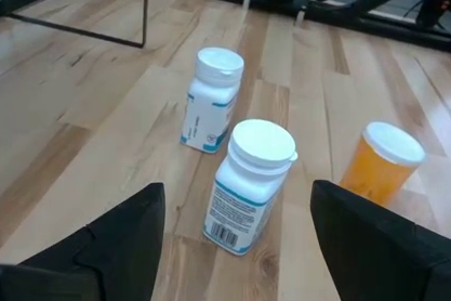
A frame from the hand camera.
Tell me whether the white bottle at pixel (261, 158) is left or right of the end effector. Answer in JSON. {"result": "right"}
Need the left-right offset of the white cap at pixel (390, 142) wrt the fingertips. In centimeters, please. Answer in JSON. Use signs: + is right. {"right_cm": 12.5}
